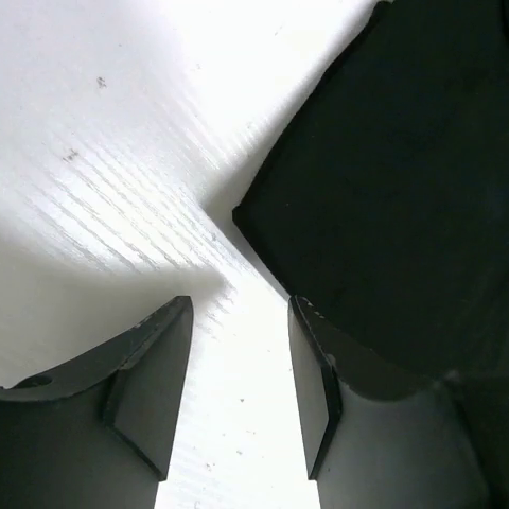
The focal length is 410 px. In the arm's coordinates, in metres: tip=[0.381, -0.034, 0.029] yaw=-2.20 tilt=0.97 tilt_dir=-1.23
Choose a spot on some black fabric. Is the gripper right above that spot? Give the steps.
Black fabric: at (419, 202)
Where the gripper would land: (212, 299)
Gap right in the image: about 0.136 m
Gap up in the image: about 0.037 m
Image right, in the arm's axes = (cos(yaw), sin(yaw)) = (cos(-2.20), sin(-2.20)) = (-0.589, -0.808)
Image up, in the arm's axes = (-sin(yaw), cos(yaw)) = (0.808, -0.589)
Move = gap right * image right + gap up * image up = 0.136 * (-0.589, -0.808) + 0.037 * (0.808, -0.589) = (-0.050, -0.132) m
Goal = tip + move = (0.381, -0.034) + (-0.050, -0.132) = (0.331, -0.166) m
Distance to move = sqrt((-0.050)^2 + (-0.132)^2) = 0.141 m
Lined up (within 0.02 m)? 0.141 >= 0.02, so no
